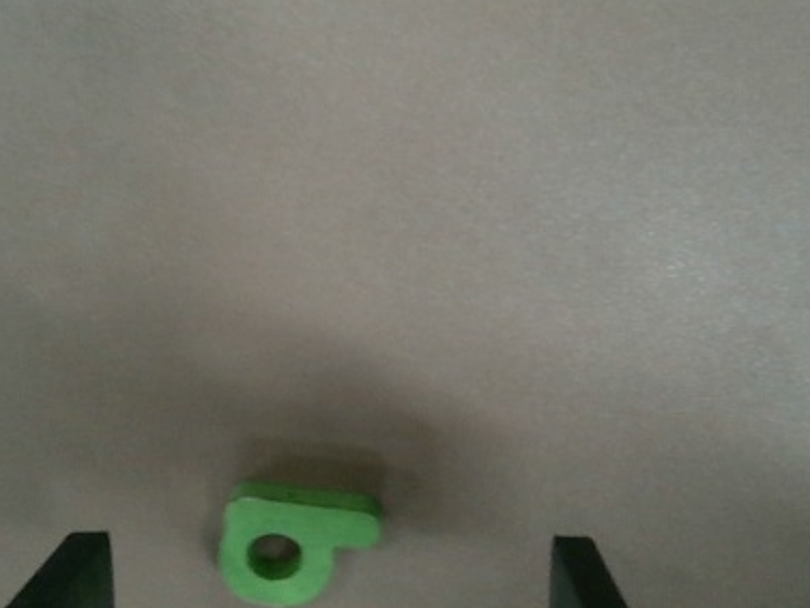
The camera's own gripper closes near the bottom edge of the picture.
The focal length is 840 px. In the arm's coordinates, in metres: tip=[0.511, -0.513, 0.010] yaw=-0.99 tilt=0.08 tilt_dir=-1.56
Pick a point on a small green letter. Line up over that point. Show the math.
Small green letter: pixel (291, 536)
Spot straight below the gripper: (330, 576)
Offset right in the image ≈ -0.008 m
Offset up in the image ≈ 0.009 m
Image right, in the arm's axes = (cos(yaw), sin(yaw)) = (cos(-0.99), sin(-0.99)) = (0.549, -0.836)
Image up, in the arm's axes = (-sin(yaw), cos(yaw)) = (0.836, 0.549)
Move = offset right * image right + offset up * image up = -0.008 * (0.549, -0.836) + 0.009 * (0.836, 0.549) = (0.003, 0.012) m
Goal = tip + move = (0.511, -0.513) + (0.003, 0.012) = (0.514, -0.501) m
Distance to move = sqrt(0.003^2 + 0.012^2) = 0.012 m
Lined up before moving (within 0.02 m)? 0.012 < 0.02, so yes
